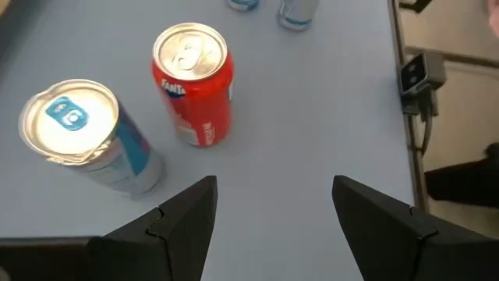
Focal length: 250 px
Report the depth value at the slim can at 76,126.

About 0.138 m

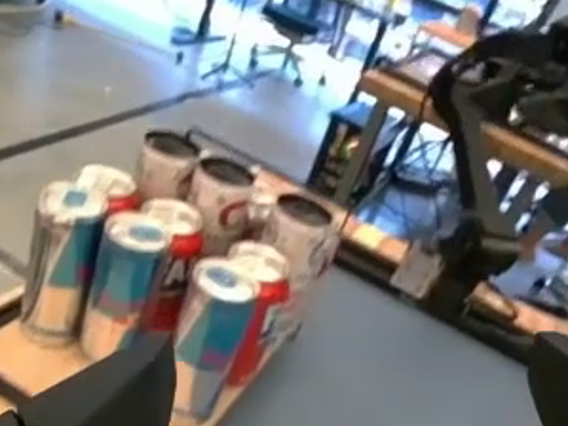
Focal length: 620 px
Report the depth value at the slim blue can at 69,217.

About 0.470 m

